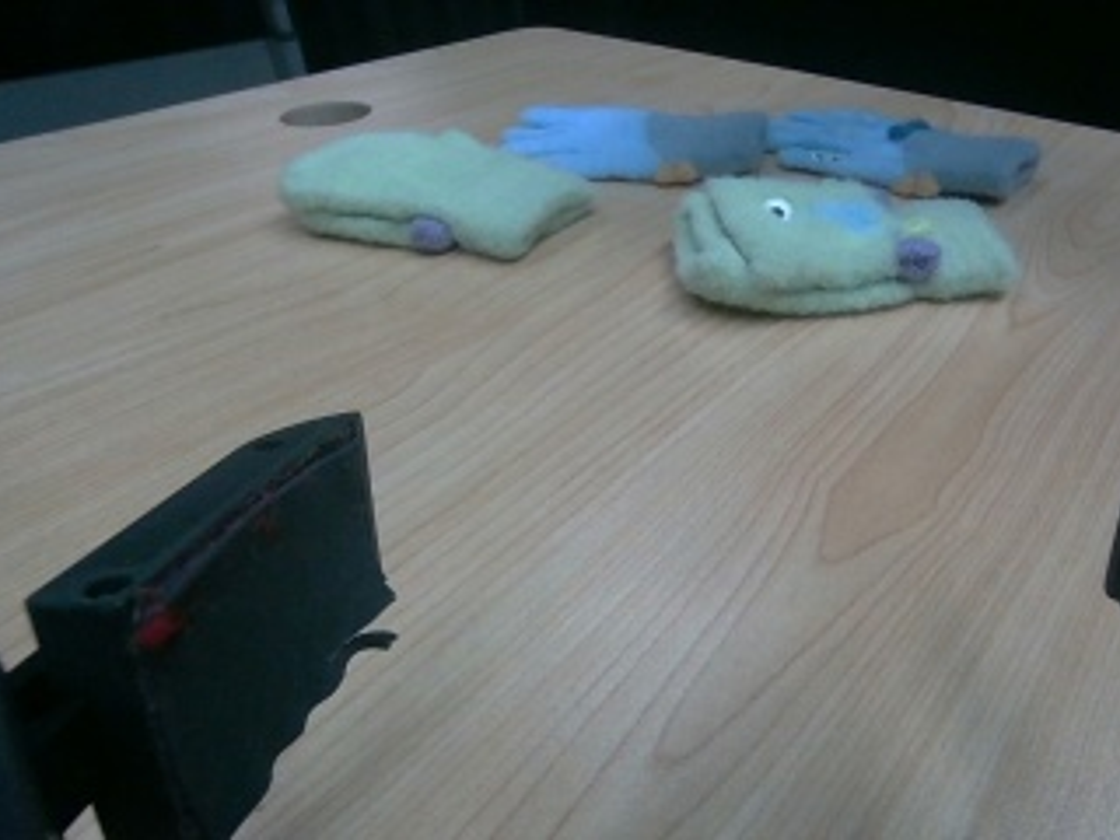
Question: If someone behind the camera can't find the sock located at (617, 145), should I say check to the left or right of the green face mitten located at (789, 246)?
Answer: left

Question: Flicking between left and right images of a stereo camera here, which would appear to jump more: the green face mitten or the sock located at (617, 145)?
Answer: the green face mitten

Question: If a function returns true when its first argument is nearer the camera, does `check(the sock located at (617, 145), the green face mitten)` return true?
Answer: no

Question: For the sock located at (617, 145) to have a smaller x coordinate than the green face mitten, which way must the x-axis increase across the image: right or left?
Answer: right

